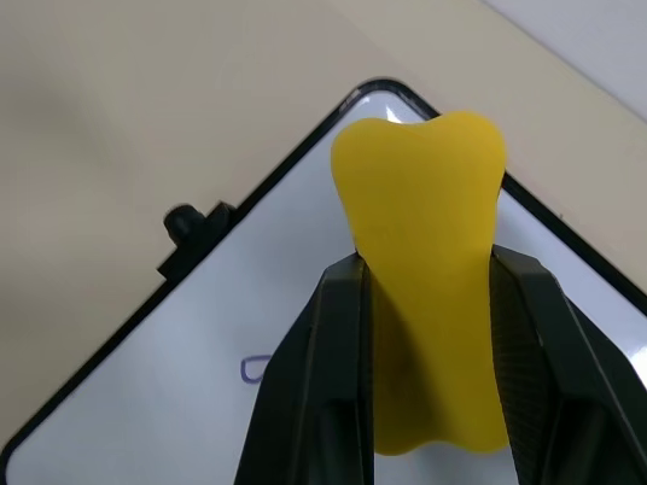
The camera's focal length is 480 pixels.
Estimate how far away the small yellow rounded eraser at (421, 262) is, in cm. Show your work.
True size ≈ 6.3 cm
Endpoints: (416, 124), (428, 443)
Size in the image = sqrt((428 - 416)^2 + (443 - 124)^2) = 319 px
Depth = focal length * true size / size in the image = 480 * 6.3 / 319 = 9.5 cm
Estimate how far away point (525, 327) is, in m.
0.073
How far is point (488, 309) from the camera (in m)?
0.094
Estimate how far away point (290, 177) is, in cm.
15.0
